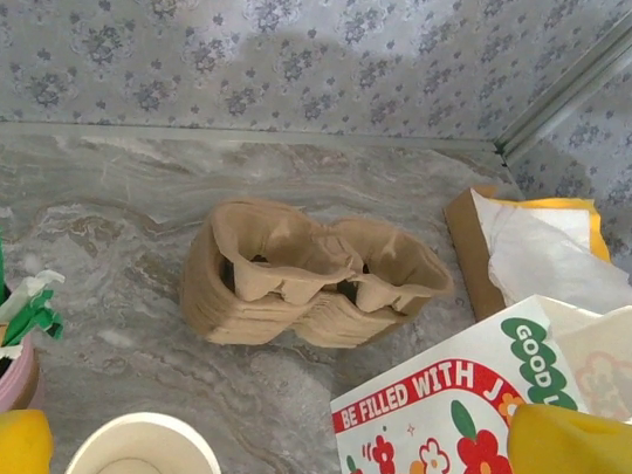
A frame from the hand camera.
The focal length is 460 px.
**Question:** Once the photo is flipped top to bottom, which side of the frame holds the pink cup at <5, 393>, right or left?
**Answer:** left

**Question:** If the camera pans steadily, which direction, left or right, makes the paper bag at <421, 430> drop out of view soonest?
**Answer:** left

